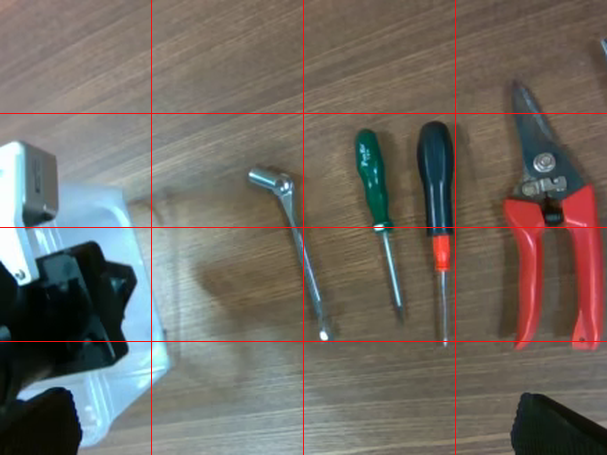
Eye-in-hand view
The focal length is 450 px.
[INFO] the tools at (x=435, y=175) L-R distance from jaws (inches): right by 3.5
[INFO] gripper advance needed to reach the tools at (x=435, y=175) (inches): 8.4
